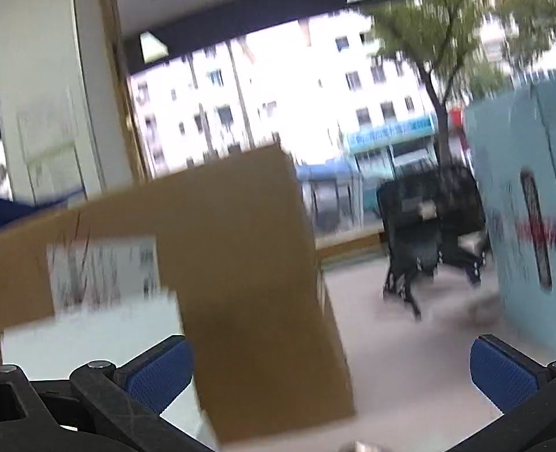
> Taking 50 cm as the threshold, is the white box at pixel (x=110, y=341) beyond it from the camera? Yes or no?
no
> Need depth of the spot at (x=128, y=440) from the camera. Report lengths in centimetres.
about 6.4 cm
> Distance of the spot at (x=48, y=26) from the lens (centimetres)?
about 163.8 cm
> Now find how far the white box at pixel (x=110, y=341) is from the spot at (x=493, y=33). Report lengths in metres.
about 4.207 m
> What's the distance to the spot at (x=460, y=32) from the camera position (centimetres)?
about 356.2 cm
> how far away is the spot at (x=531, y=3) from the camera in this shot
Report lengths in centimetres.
about 316.9 cm
